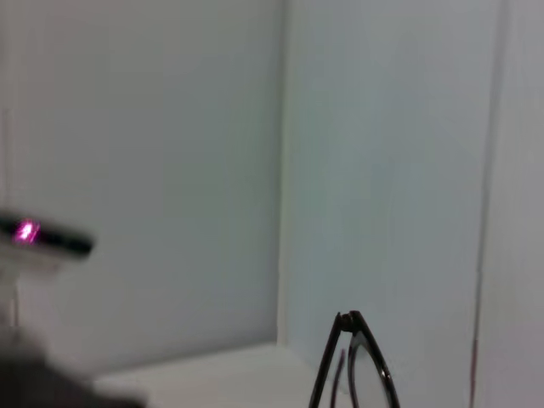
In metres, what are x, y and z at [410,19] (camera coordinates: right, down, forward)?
(0.136, -0.191, 0.535)

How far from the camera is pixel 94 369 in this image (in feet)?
2.236

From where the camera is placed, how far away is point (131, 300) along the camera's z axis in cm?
69.9

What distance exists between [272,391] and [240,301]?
164 millimetres

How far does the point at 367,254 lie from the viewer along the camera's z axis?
0.600 metres

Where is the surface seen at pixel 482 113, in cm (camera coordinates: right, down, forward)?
(18.0, -8.1, 45.7)

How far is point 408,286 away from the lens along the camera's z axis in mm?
541

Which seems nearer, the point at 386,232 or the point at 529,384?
the point at 529,384

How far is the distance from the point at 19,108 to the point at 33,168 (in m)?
0.074

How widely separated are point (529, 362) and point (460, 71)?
0.259m

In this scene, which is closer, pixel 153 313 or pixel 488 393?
pixel 488 393

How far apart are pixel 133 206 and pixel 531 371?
498mm

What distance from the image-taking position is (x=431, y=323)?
51.3 cm

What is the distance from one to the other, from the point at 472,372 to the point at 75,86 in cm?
54.7

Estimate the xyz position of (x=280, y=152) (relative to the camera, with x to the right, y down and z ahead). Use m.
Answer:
(0.003, -0.079, 0.772)

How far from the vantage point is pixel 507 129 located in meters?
0.434

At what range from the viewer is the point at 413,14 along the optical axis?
53.0 centimetres

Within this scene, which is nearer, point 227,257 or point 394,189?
point 394,189

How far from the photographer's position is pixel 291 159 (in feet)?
2.458

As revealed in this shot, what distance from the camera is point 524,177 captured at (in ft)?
1.383
